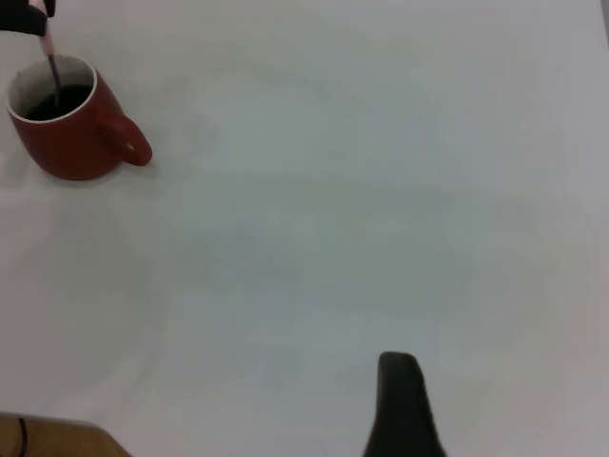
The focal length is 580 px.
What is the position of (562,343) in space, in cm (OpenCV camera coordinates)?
(22.2, 9.2, 49.2)

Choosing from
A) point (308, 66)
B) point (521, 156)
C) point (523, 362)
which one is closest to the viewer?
point (523, 362)

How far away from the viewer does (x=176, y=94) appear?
0.624 meters

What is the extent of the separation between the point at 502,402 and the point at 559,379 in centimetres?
5.3

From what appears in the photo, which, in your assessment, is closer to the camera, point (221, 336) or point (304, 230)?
point (221, 336)

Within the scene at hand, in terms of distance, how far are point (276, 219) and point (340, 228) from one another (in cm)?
6.1

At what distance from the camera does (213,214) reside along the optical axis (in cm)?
55.1

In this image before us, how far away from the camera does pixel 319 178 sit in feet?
1.876

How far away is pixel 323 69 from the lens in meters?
0.643

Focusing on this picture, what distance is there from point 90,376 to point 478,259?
13.77 inches

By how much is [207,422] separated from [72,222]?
9.07 inches

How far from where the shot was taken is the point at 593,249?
1.754 feet

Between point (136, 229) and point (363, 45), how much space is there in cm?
33.0

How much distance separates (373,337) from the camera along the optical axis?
493mm

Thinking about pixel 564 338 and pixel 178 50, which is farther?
pixel 178 50

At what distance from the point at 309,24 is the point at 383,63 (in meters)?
0.103

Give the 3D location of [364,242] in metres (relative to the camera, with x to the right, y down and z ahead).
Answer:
(0.061, 0.008, 0.537)

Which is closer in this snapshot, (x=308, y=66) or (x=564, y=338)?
(x=564, y=338)

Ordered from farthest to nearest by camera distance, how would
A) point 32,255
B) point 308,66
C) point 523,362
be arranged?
1. point 308,66
2. point 32,255
3. point 523,362

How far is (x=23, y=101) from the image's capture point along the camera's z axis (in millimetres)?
539

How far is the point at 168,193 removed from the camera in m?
0.563

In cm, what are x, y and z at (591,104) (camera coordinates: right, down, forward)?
(30.9, -13.7, 61.9)

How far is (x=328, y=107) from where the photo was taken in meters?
0.616
